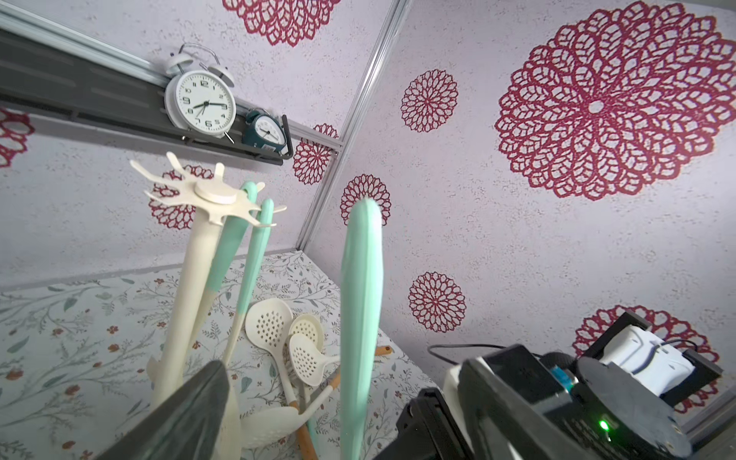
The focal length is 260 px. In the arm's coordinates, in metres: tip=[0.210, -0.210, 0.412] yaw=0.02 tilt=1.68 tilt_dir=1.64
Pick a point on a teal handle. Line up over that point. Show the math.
Teal handle: at (262, 232)
Spot straight below the gripper: (350, 373)
Error right in the image ≈ -0.064 m
Error up in the image ≈ 0.109 m
Image right, in the arm's axes = (cos(yaw), sin(yaw)) = (cos(0.02), sin(0.02)) = (1.000, 0.020)
Image up, in the arm's axes = (-sin(yaw), cos(yaw)) = (-0.020, 1.000)
Move = error right × image right + error up × image up = -0.064 × (1.000, 0.020) + 0.109 × (-0.020, 1.000) = (-0.066, 0.108) m
Goal = tip + move = (0.210, -0.210) + (-0.066, 0.108) = (0.144, -0.102) m
Distance to move = √((-0.066)² + 0.108²) = 0.127 m
Lined up already (within 0.02 m)? 0.127 ≥ 0.02, so no
